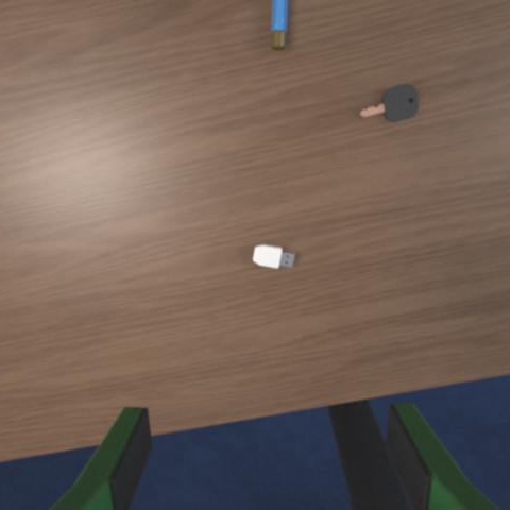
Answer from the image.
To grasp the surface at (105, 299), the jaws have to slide left.
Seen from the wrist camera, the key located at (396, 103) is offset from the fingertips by 10 cm to the right.
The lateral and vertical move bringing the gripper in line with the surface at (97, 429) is 17 cm to the left and 18 cm down.
